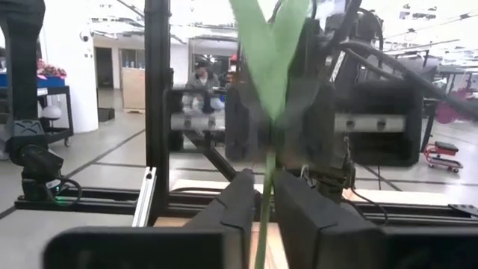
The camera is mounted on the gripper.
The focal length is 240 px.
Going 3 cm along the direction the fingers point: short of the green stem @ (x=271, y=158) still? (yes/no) No
